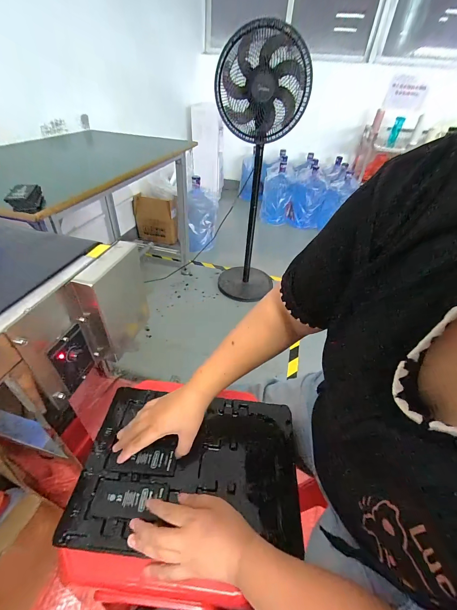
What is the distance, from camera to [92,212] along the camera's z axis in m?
1.577

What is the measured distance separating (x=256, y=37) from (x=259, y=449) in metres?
1.149

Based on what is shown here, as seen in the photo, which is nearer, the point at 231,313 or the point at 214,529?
the point at 214,529

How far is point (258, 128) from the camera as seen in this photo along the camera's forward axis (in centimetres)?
104.4

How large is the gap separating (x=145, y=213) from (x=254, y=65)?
117.3cm

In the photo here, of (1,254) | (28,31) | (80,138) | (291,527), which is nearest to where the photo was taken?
(291,527)

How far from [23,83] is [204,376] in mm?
1488

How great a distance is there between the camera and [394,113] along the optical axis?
201.0cm

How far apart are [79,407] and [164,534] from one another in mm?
808

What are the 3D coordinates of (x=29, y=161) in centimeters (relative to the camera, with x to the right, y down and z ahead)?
(-88.5, -63.8, 118.3)

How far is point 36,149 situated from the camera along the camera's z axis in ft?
3.823

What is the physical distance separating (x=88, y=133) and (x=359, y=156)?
2016 mm

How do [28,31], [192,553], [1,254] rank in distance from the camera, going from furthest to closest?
[28,31] > [1,254] > [192,553]

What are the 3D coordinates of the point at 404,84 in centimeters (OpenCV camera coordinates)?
(129.7, -162.0, 195.4)

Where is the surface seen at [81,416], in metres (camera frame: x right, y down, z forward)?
(-0.534, 0.403, 0.966)

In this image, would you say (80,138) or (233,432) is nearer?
(233,432)

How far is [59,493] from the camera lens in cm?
72.2

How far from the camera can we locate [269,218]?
92.56 inches

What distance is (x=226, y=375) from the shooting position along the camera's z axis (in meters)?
0.406

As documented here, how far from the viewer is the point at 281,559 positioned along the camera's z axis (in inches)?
11.66

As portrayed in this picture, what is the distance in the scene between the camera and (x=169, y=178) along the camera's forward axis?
182.1 cm

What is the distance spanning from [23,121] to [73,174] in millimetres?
288
